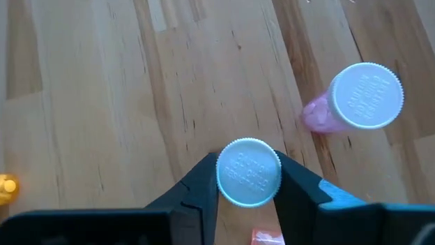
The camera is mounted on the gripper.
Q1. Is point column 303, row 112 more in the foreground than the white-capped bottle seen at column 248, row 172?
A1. No.

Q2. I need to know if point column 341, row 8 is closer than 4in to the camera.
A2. No.

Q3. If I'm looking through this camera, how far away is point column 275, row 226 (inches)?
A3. About 5.5in.

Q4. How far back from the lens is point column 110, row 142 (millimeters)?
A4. About 159mm.

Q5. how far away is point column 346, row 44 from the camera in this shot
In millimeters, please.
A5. About 144mm.

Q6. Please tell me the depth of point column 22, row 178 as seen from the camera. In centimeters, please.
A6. About 16.6cm.

